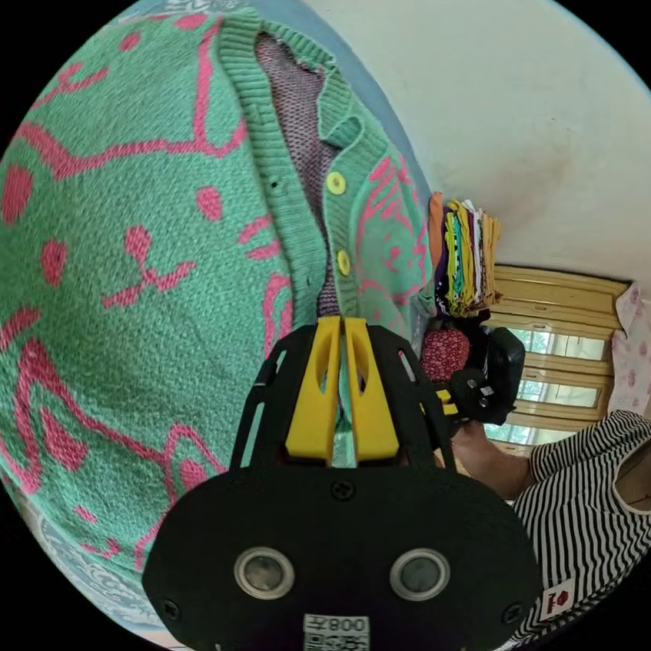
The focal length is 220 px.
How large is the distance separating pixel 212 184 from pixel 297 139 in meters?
0.122

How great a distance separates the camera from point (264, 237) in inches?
6.10

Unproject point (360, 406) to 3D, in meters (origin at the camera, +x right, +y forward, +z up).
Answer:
(0.012, 0.075, -0.029)

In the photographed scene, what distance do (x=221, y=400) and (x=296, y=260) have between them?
137 millimetres

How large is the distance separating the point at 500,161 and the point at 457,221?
29.8cm

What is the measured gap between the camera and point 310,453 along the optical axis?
6.2 centimetres

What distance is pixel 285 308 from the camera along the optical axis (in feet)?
0.615

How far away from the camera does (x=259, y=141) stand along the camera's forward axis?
0.482 ft

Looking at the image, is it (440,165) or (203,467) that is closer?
(203,467)

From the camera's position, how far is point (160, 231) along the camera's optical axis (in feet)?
0.352

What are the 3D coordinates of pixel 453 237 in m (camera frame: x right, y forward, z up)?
(0.484, 0.699, 0.340)

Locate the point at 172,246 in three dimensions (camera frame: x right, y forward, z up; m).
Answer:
(-0.100, 0.115, 0.051)

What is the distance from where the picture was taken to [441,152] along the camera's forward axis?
1.696 ft

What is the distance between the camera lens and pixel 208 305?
0.471 feet

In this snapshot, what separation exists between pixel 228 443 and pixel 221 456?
1.6 cm

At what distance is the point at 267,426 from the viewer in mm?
69

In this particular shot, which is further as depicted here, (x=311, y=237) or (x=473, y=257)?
(x=473, y=257)

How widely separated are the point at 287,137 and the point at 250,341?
0.687 ft

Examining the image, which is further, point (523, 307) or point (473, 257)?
point (523, 307)

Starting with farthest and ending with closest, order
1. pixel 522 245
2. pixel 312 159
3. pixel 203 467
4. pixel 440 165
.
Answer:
pixel 522 245
pixel 440 165
pixel 312 159
pixel 203 467

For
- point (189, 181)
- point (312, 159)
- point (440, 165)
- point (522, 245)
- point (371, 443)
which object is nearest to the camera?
point (371, 443)

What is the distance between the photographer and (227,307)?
153mm

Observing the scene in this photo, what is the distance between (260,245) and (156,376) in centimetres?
12.2
